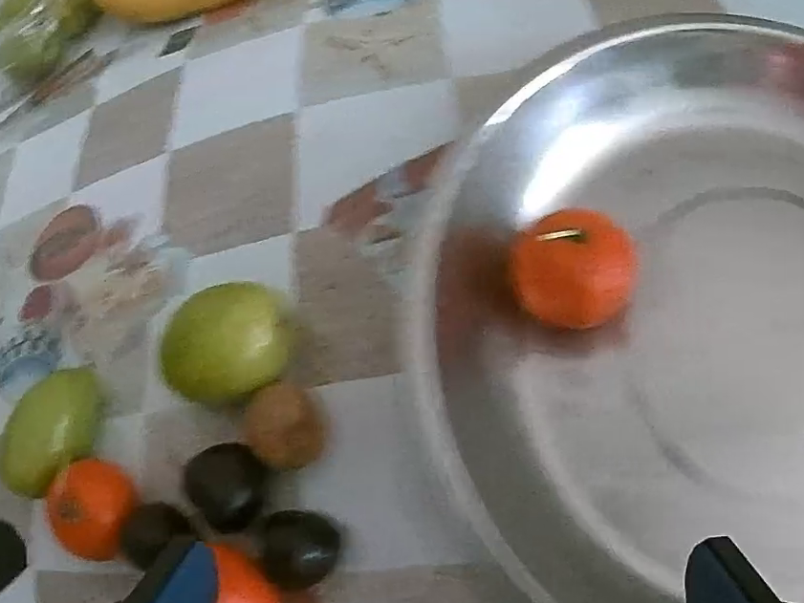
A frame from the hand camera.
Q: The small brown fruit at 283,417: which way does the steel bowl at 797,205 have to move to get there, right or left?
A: Left
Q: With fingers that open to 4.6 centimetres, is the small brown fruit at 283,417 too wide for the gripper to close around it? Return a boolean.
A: False
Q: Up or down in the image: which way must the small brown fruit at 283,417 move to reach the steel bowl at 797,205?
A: Up
